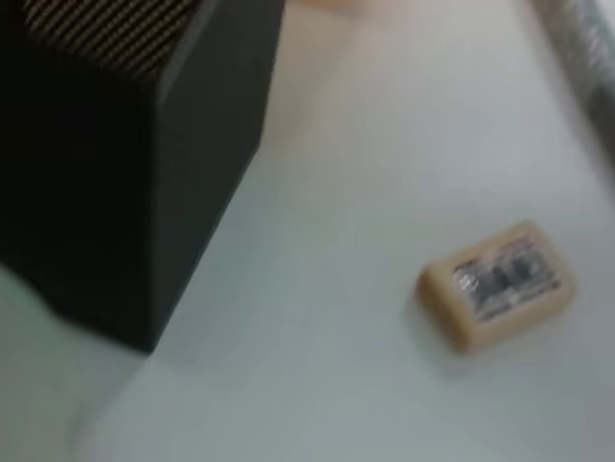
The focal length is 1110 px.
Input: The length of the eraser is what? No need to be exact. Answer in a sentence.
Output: In the real world, the longest dimension of the eraser is about 35 millimeters.
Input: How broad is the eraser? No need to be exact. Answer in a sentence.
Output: The eraser is roughly 24 millimeters across.
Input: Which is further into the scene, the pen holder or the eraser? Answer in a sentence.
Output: Between the pen holder and the eraser, the more distant from the lens is the eraser.
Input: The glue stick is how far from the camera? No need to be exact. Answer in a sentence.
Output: From the look of it, the glue stick is 310 millimeters from the camera.
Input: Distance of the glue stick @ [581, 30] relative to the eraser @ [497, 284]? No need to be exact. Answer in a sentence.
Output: The vector from the eraser to the glue stick has a length of 88 millimeters.
